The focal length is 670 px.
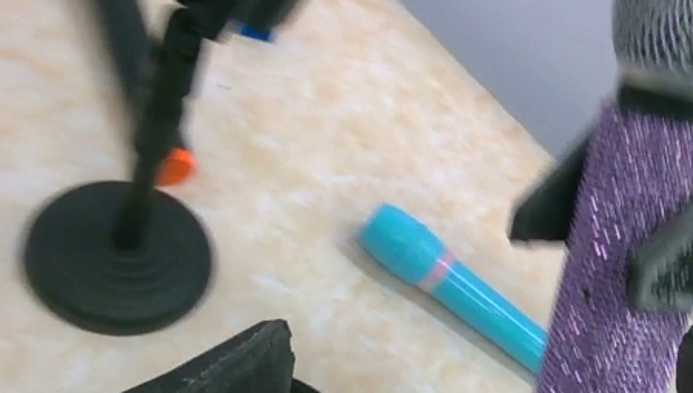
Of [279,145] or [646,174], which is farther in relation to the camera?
[279,145]

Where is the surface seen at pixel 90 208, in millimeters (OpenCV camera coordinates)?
(-156, 9, 452)

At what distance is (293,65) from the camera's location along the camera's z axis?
64.8cm

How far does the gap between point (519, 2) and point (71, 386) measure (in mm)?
604

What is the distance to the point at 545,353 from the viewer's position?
19.4 centimetres

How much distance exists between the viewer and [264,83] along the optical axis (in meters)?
0.616

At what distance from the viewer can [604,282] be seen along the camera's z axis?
0.559 ft

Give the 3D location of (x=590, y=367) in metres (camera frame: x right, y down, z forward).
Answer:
(0.068, 0.048, 0.176)

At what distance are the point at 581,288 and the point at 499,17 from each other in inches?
26.14

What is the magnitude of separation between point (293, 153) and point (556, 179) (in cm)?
39.8

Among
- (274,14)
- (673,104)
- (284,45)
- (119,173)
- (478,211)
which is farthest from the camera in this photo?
(284,45)

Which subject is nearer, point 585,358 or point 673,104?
point 673,104

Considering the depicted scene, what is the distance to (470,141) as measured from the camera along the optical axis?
68.3 cm

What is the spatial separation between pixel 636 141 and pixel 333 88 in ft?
1.648

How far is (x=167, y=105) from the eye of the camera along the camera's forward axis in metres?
0.347

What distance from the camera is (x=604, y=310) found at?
0.171 metres

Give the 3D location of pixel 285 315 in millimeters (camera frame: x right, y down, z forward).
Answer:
(-40, 83, 472)

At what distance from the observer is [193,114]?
0.562 metres

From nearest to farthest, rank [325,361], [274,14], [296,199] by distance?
[274,14] → [325,361] → [296,199]

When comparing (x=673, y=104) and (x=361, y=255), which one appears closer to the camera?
(x=673, y=104)

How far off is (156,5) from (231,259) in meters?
0.263

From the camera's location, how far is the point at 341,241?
1.752 feet

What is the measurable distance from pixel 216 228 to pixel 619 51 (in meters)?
0.376
